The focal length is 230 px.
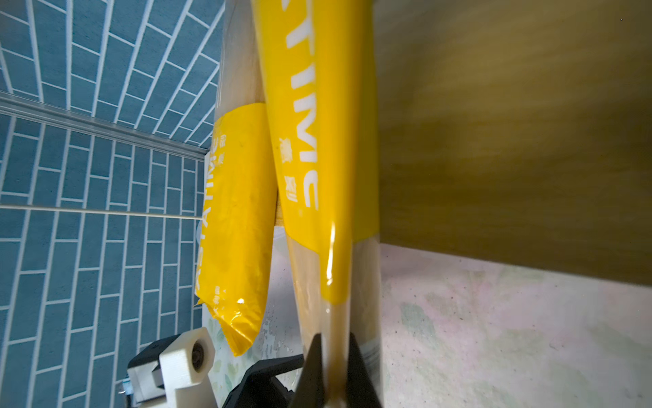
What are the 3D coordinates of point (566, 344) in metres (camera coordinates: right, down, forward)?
(0.184, 0.095, 0.179)

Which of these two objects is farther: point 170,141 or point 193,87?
point 170,141

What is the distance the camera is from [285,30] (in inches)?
3.57

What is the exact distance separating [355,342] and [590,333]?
0.208m

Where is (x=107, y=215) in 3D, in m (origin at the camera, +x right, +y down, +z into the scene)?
(-0.571, 0.005, 0.586)

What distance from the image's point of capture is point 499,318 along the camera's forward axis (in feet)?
0.684

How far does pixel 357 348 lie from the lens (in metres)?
0.083

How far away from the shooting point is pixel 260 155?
0.169 metres

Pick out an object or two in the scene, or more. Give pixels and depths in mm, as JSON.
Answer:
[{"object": "yellow PASTATIME packet", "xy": [236, 211], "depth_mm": 168}]

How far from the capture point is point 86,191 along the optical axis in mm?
566

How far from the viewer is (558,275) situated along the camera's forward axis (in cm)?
18.6

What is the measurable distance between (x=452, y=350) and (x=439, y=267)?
3.02 inches

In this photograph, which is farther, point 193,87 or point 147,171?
point 147,171

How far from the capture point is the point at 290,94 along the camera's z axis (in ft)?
0.306

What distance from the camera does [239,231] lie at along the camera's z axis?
0.164 metres

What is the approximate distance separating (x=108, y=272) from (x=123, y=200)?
6.91 inches

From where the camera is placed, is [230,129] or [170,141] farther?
[170,141]

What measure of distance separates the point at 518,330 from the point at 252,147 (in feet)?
0.861
